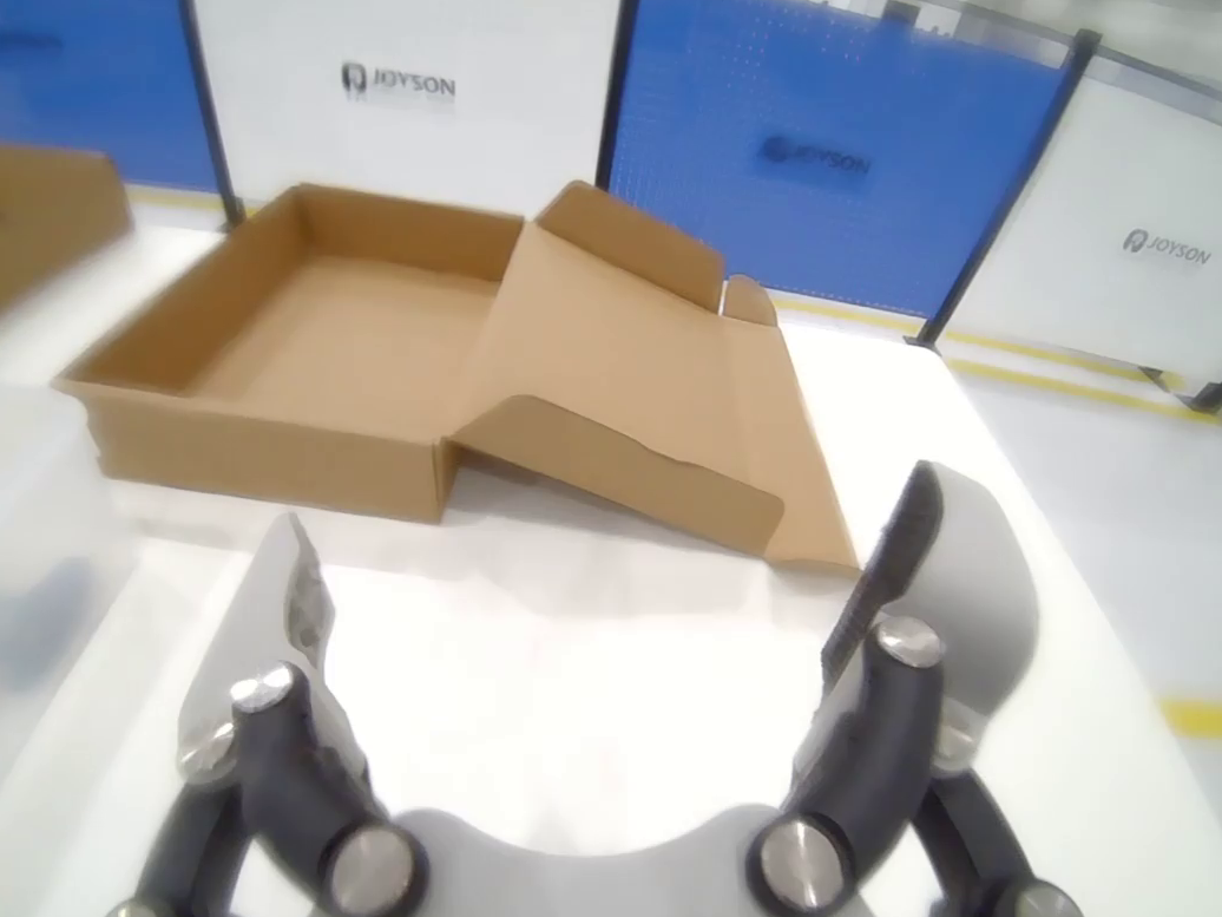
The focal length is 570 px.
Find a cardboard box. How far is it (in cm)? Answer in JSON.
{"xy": [348, 341], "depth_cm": 45.6}
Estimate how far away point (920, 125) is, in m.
1.935
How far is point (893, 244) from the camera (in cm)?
224.2
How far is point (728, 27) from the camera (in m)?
1.785
